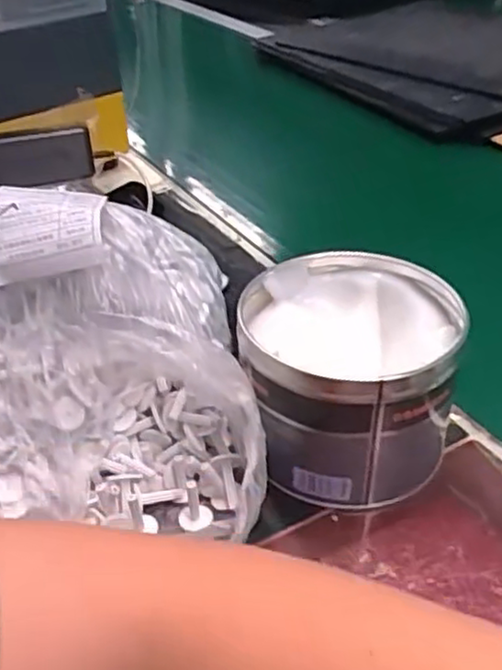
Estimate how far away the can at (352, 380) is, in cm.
43.2
